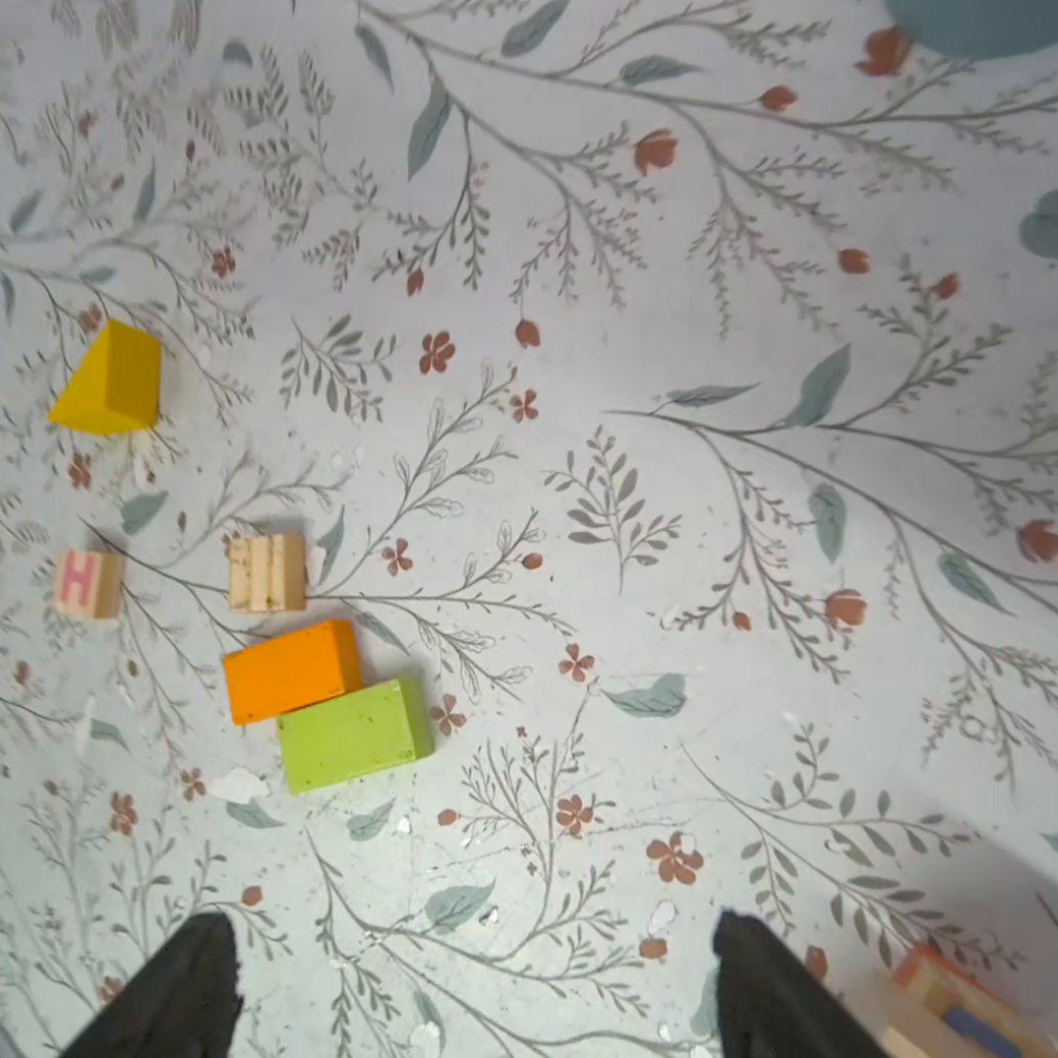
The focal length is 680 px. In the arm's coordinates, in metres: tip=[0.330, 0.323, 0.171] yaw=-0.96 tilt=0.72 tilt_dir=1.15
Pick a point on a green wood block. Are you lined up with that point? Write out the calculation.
Green wood block: pixel (363, 732)
Going straight down, the gripper lands at: (651, 781)
Error right in the picture ≈ -0.105 m
Error up in the picture ≈ 0.014 m
Picture right, in the arm's axes = (cos(yaw), sin(yaw)) = (cos(-0.96), sin(-0.96)) = (0.574, -0.819)
Picture up, in the arm's axes = (-sin(yaw), cos(yaw)) = (0.819, 0.574)
Move = error right × picture right + error up × picture up = -0.105 × (0.574, -0.819) + 0.014 × (0.819, 0.574) = (-0.049, 0.094) m
Goal = tip + move = (0.330, 0.323) + (-0.049, 0.094) = (0.281, 0.417) m
Length of the move = √((-0.049)² + 0.094²) = 0.106 m
Lined up (within 0.02 m)? 0.106 ≥ 0.02, so no
